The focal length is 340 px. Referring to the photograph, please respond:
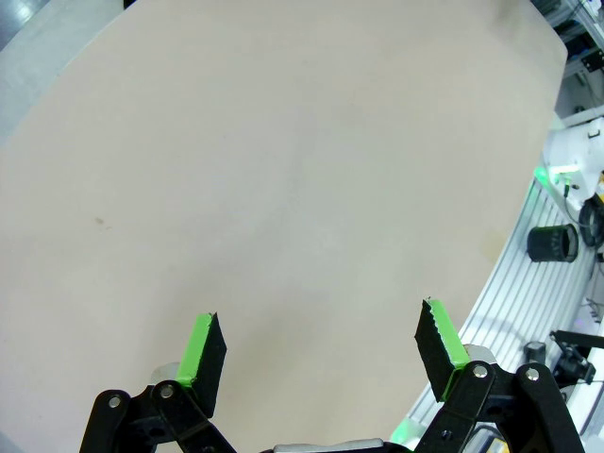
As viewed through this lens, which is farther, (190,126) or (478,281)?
(478,281)

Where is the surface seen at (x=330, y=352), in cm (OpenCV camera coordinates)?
(3.3, 13.8, 37.4)

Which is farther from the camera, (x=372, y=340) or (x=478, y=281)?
(x=478, y=281)

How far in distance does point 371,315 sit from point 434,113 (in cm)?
28.5

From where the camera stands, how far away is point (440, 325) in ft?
0.371

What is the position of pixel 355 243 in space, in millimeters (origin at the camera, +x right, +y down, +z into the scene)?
(61, 14, 390)

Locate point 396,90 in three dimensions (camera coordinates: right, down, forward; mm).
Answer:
(127, -189, 420)

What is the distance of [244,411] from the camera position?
345mm

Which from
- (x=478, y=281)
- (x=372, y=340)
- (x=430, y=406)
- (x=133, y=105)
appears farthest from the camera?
(x=430, y=406)

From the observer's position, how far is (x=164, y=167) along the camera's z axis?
343mm

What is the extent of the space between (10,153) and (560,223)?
1.059m

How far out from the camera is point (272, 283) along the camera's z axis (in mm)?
363

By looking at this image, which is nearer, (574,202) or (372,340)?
(372,340)

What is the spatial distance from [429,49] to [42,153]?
54.2 cm

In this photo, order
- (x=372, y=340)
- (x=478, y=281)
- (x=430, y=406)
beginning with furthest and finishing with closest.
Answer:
(x=430, y=406), (x=478, y=281), (x=372, y=340)

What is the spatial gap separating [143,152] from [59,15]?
1.558 m

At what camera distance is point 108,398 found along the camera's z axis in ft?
0.279

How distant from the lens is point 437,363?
0.353 feet

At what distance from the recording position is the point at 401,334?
397 millimetres

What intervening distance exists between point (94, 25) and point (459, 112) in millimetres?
1549

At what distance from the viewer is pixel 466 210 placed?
1.423 feet

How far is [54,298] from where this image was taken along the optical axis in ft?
0.990

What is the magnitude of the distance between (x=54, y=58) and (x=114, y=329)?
146.8 centimetres
